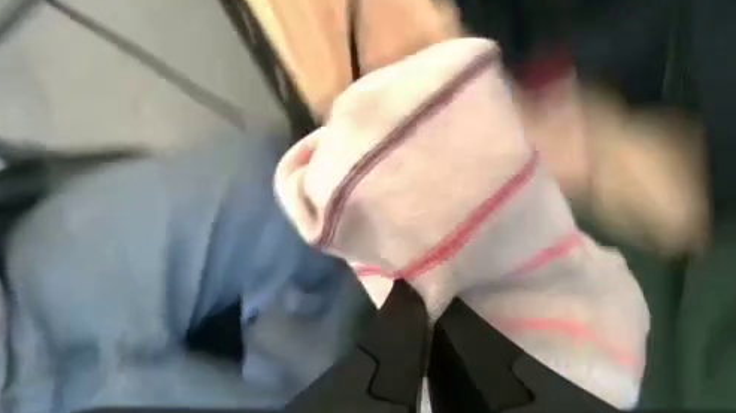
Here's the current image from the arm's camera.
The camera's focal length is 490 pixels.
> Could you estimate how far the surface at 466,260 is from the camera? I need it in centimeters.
10.4 centimeters
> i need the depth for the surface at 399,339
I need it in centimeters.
7.4 centimeters
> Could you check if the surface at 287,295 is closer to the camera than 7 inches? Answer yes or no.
no
